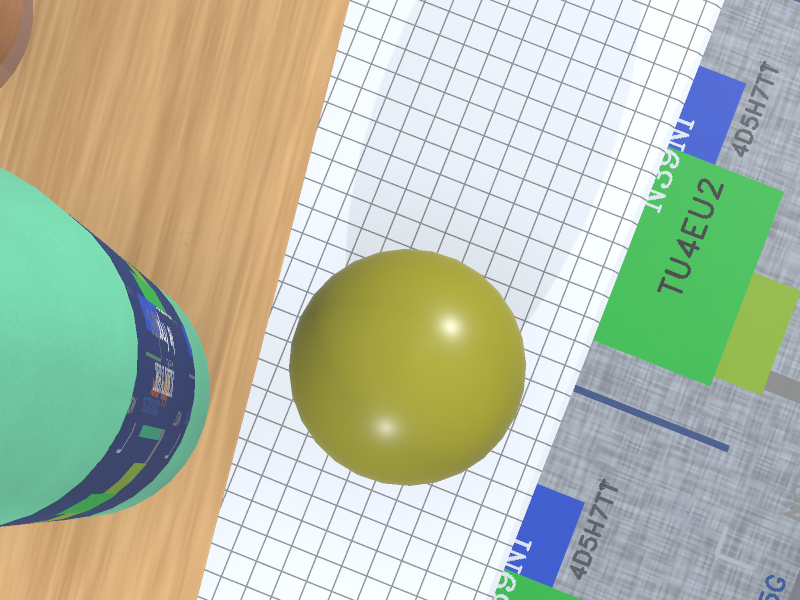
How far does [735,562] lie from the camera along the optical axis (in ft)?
4.679

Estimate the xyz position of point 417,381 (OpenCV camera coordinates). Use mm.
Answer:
(5, 22, 481)

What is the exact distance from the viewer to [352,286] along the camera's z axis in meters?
0.495

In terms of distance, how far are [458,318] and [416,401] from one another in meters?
0.025

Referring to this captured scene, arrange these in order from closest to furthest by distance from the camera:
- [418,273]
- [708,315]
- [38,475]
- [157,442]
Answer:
[38,475] → [157,442] → [418,273] → [708,315]

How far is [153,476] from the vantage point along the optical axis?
49.8cm

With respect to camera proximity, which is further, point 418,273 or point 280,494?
point 280,494

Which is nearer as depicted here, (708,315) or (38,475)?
(38,475)

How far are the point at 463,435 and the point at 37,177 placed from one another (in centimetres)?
16.0

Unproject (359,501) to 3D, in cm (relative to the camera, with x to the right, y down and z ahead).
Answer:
(-1.2, 6.0, 54.3)

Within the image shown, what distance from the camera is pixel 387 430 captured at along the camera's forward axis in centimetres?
48.5

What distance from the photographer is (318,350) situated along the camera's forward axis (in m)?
0.492

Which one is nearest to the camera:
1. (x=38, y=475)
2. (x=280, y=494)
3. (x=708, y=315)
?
(x=38, y=475)

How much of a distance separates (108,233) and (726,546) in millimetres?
965

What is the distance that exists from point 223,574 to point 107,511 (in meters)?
0.045

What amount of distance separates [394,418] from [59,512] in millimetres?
99

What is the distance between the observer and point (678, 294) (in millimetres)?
1447

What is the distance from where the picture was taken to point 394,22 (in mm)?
558

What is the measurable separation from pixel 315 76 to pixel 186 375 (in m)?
0.117

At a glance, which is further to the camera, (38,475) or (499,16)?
(499,16)

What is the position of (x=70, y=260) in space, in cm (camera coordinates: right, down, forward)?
(-6.4, -0.8, 35.5)

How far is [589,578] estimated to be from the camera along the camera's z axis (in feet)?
4.675

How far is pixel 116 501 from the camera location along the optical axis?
487 mm
